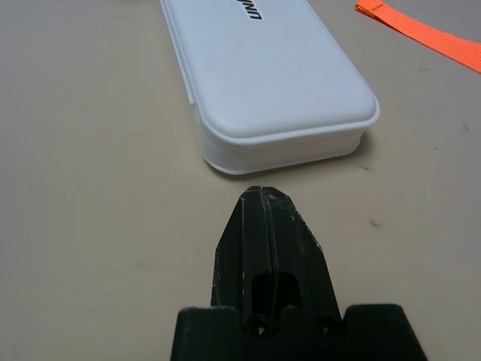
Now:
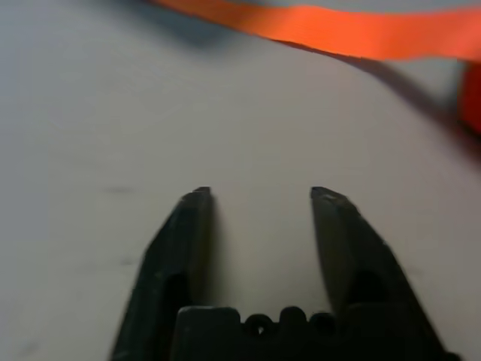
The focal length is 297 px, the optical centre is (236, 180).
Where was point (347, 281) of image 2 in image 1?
on the gripper
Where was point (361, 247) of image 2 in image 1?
on the gripper
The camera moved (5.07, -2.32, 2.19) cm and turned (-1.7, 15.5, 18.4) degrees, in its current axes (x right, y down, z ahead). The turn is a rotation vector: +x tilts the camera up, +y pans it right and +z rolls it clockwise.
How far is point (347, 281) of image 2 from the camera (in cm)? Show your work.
In image 1: it moves with the camera, so can't triangulate
Estimated depth ≈ 8.3 cm
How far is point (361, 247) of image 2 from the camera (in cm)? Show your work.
In image 1: it moves with the camera, so can't triangulate
Estimated depth ≈ 8.4 cm
